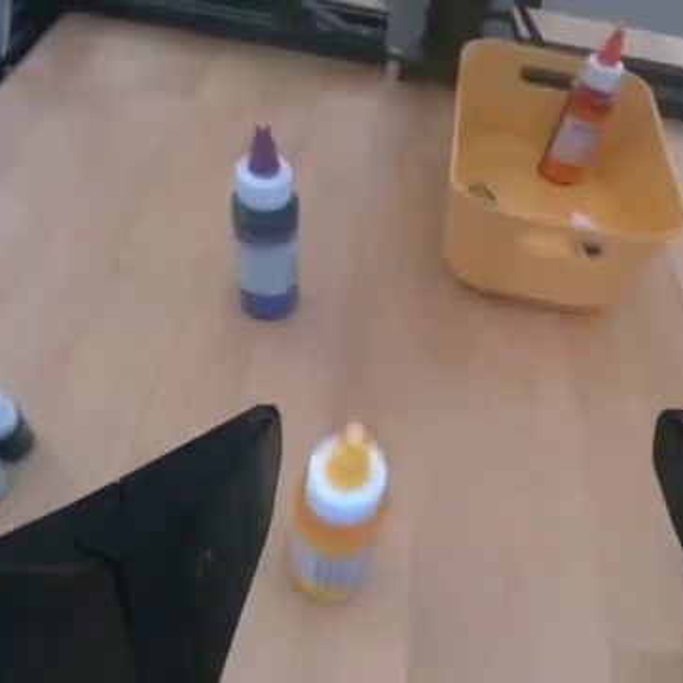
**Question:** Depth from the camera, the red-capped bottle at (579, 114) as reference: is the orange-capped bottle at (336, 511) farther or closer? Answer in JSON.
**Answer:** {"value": "closer"}

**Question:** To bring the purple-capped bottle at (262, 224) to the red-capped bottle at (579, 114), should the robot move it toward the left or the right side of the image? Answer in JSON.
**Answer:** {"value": "right"}

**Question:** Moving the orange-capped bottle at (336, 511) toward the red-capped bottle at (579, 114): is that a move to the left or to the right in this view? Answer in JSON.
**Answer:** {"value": "right"}

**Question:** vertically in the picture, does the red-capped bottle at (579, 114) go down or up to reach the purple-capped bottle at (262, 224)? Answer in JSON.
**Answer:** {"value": "down"}

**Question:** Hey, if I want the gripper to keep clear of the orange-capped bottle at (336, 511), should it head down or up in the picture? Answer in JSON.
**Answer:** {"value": "up"}

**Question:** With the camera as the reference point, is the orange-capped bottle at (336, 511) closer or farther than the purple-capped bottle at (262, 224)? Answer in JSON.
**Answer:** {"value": "closer"}

